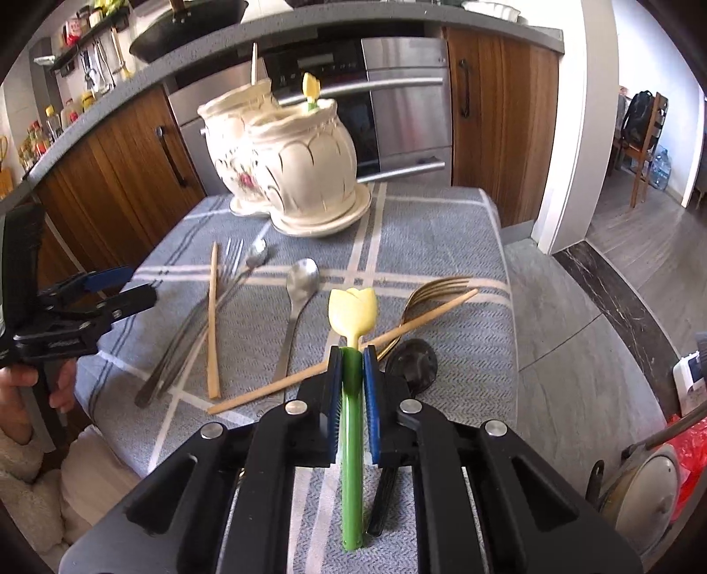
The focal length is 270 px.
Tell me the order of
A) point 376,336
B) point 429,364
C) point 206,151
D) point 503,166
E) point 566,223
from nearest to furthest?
point 429,364
point 376,336
point 206,151
point 503,166
point 566,223

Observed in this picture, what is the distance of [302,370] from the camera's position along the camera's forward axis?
165 mm

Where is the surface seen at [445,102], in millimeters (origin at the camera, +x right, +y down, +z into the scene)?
(218, -428, 486)

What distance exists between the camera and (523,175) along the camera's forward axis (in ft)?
2.244

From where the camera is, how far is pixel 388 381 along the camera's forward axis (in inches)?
3.63

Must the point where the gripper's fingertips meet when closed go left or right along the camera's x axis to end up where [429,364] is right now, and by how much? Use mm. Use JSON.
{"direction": "right", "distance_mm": 45}

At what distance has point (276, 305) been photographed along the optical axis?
205 millimetres

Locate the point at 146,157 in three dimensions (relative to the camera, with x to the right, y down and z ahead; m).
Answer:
(-0.419, -0.272, 0.394)

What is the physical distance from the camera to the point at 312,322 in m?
0.189

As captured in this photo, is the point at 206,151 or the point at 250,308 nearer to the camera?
the point at 250,308

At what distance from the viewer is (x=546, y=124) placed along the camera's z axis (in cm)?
55.8

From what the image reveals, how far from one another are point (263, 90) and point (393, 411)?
0.905 ft

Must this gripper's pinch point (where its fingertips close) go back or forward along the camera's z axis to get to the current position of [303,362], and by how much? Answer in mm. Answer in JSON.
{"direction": "forward", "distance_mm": 39}

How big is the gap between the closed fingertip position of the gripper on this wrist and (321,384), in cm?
4.1

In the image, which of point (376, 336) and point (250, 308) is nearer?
point (376, 336)

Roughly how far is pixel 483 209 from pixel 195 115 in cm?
52.1

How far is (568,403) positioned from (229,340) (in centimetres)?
76.6

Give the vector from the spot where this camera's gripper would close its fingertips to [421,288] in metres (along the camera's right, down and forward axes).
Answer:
(0.043, -0.037, 0.036)

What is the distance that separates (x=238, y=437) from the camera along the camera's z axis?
0.065 metres

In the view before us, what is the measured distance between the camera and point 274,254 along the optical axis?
0.250 metres

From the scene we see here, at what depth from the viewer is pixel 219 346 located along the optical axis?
18.7 centimetres

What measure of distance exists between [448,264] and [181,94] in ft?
1.790

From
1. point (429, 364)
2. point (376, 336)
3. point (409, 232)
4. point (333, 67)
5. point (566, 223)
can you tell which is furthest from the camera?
point (566, 223)

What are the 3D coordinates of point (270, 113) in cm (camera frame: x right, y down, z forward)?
(-7.4, -16.5, 20.7)

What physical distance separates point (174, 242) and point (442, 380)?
0.361m

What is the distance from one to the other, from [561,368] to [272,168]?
2.640 ft

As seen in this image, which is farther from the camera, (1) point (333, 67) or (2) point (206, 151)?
(2) point (206, 151)
